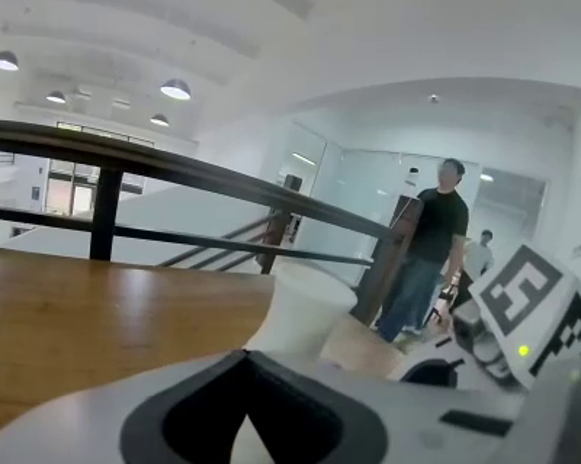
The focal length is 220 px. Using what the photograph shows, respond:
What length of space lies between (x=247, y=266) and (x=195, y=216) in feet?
2.993

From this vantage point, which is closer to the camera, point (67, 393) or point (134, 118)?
point (67, 393)

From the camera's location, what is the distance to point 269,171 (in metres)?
3.373

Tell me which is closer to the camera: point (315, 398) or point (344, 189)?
point (315, 398)

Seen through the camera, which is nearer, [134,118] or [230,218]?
[230,218]

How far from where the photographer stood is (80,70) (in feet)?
9.442

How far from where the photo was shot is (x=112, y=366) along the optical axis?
183 mm

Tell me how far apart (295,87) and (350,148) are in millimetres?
1943

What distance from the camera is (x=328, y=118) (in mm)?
3727

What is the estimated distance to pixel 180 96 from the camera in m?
3.064

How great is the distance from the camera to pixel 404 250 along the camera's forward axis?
1.530 metres

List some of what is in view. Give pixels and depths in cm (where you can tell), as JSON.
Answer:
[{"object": "person", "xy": [426, 245]}, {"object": "pot", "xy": [314, 306], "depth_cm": 13.3}]

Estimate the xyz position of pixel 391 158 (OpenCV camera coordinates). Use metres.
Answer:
(1.715, -1.219, 3.590)

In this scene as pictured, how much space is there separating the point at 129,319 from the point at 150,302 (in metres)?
0.068

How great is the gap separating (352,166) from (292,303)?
14.301 feet

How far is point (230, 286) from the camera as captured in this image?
53.5 centimetres

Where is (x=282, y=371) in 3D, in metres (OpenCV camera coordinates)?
(-0.001, 0.061, 0.085)

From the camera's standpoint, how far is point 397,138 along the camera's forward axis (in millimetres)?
3445
